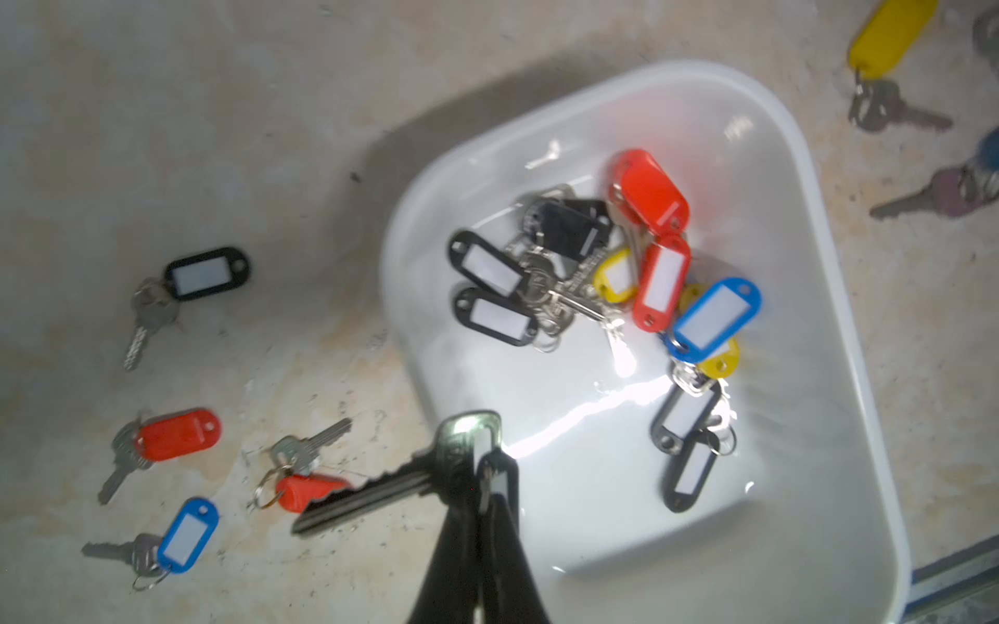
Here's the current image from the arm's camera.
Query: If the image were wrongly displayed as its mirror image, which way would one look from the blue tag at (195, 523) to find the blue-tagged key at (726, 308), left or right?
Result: left
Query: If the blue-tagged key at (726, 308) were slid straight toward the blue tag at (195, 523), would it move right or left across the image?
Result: left
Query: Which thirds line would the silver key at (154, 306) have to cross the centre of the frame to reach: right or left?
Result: right
